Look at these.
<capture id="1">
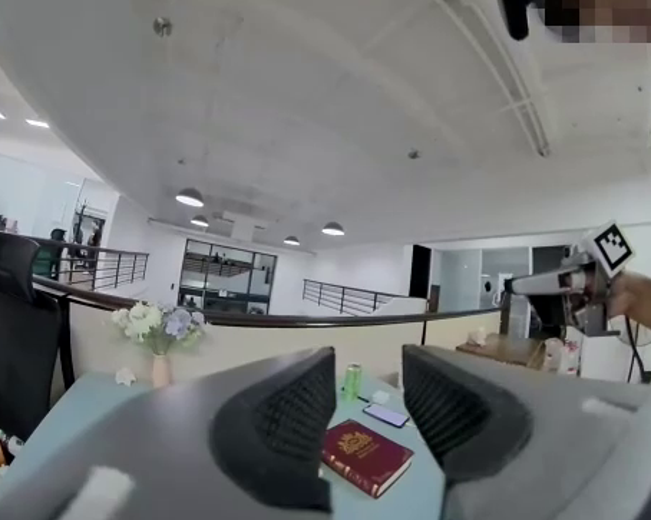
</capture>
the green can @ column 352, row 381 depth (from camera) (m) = 0.76
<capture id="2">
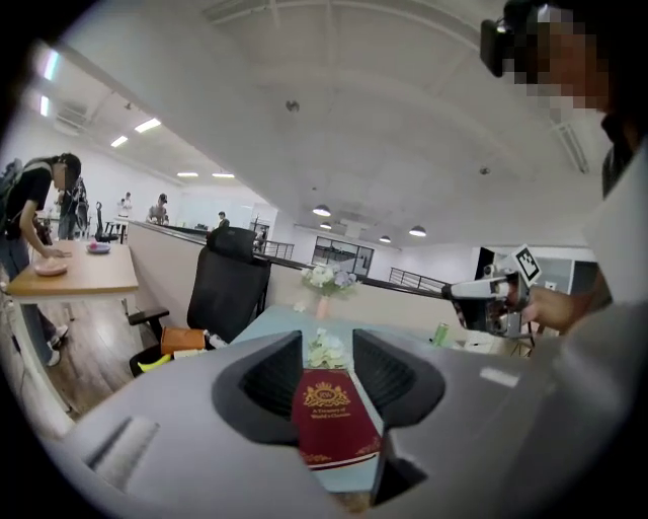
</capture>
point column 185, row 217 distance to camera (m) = 4.27
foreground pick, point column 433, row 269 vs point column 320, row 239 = point column 433, row 269
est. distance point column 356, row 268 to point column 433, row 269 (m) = 3.39
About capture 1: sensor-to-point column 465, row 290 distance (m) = 4.78
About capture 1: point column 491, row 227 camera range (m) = 2.75
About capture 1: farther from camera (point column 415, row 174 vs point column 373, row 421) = point column 415, row 174
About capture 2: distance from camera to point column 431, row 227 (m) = 4.64
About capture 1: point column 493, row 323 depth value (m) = 2.08
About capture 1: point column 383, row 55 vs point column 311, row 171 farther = point column 311, row 171
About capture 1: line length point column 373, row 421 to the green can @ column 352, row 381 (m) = 0.17
